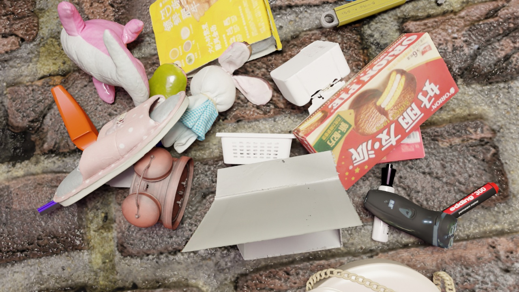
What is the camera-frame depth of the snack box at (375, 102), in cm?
56.8
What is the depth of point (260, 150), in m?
0.594
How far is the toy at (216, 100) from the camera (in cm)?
62.7
